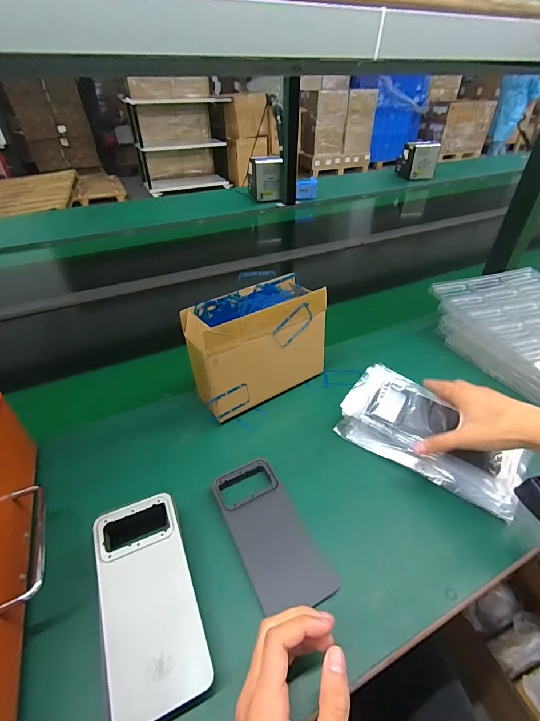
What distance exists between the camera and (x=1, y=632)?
0.263m

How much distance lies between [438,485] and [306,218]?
120.1 cm

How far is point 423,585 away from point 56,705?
0.327 meters

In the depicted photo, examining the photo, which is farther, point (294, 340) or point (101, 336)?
point (101, 336)

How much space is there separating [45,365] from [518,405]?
1.803 m

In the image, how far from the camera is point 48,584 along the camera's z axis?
319 mm

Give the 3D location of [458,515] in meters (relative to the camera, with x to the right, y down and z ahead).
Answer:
(0.211, 0.173, 0.380)

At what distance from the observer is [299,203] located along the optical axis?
1.343 metres

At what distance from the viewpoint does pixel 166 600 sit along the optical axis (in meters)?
0.292

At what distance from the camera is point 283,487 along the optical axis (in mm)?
401

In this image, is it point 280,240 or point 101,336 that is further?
point 101,336

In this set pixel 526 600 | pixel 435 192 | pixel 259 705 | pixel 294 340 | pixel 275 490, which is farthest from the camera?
pixel 435 192

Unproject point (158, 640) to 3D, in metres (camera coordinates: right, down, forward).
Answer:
(-0.090, 0.226, 0.274)

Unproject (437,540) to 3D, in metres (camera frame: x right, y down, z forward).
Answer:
(0.178, 0.191, 0.362)

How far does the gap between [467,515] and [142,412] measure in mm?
438

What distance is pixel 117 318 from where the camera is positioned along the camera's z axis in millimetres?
1786

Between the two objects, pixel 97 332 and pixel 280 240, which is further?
pixel 97 332

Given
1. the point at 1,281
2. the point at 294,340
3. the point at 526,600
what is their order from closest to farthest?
1. the point at 294,340
2. the point at 526,600
3. the point at 1,281

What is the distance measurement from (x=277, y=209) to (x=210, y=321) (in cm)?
104.7

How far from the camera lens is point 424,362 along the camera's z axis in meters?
0.594

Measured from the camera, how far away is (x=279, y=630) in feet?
0.795

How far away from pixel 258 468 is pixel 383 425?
165 millimetres

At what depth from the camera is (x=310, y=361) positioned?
52.3cm
